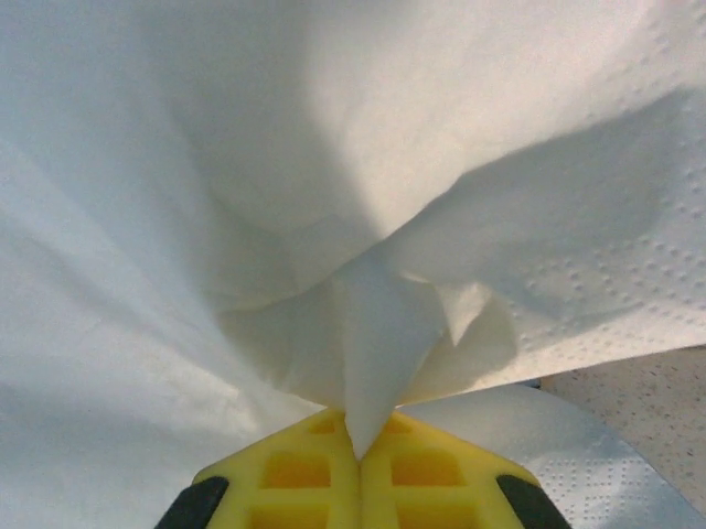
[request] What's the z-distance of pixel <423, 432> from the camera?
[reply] 7.7 cm
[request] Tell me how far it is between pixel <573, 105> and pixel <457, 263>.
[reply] 4.1 cm
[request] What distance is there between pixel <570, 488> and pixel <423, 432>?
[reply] 7.5 cm
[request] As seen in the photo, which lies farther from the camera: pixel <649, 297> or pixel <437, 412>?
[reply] Pixel <437, 412>
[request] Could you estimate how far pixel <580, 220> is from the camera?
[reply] 9.6 cm
